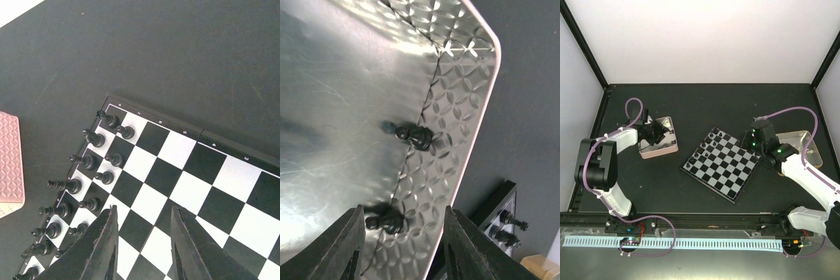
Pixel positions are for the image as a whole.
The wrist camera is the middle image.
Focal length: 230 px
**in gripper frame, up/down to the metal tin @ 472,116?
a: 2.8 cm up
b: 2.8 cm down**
a

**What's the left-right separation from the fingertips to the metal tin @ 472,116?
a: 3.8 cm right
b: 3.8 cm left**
a

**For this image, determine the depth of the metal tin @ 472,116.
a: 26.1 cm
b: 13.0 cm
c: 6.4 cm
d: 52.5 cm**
b

